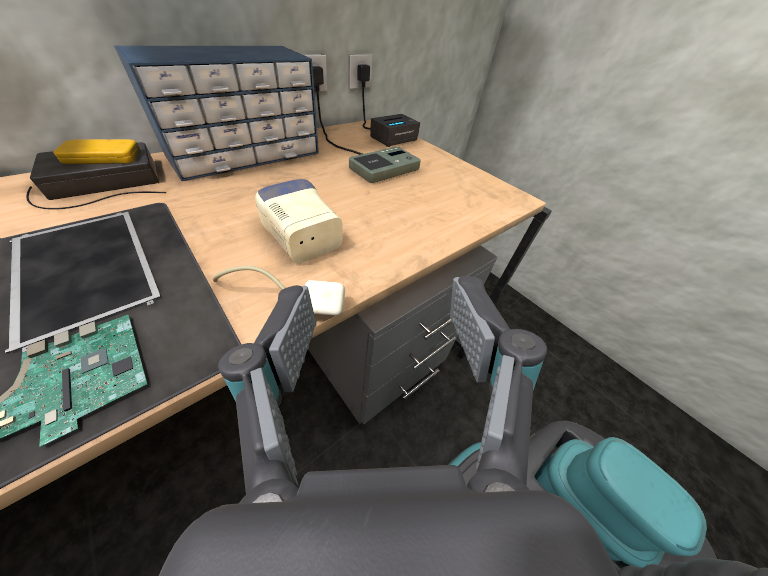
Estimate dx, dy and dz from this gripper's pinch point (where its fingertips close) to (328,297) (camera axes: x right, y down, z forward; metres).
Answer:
(-0.071, 0.001, 0.233)

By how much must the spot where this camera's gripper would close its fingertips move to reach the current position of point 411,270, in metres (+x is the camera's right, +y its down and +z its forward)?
(0.047, -0.041, 0.332)

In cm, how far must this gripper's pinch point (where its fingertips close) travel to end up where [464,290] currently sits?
4.0

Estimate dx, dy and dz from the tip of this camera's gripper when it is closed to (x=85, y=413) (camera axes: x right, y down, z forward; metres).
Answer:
(-0.288, 0.110, 0.138)

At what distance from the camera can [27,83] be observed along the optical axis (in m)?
0.506

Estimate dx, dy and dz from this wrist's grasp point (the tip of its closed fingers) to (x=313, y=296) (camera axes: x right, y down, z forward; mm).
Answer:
(-91, -1, 232)

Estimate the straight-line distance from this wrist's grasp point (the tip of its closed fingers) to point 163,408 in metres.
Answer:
0.297

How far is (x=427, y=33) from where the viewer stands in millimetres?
924

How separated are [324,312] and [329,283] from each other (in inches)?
1.51

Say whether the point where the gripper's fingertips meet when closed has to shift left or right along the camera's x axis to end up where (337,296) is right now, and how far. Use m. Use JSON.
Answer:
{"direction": "left", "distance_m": 0.060}

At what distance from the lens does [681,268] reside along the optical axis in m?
0.979

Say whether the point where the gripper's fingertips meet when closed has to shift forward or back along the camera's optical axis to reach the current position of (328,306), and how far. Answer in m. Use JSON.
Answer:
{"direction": "forward", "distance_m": 0.232}

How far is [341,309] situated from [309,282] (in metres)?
0.055

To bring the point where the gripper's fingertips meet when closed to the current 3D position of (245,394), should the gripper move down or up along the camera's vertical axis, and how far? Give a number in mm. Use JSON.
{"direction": "down", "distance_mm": 21}

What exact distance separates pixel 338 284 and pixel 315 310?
0.147ft

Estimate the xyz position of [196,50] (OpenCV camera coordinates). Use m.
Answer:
(-0.361, -0.457, 0.544)

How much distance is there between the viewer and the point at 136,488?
2.712 feet

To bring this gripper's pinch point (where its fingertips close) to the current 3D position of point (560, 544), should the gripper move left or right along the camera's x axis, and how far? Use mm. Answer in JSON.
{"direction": "right", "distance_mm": 27}

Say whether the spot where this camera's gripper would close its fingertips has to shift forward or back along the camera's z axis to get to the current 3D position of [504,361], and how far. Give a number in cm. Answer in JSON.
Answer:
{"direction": "back", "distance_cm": 4.6}

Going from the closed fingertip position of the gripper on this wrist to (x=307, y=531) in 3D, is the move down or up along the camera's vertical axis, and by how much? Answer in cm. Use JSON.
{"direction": "down", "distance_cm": 2.7}
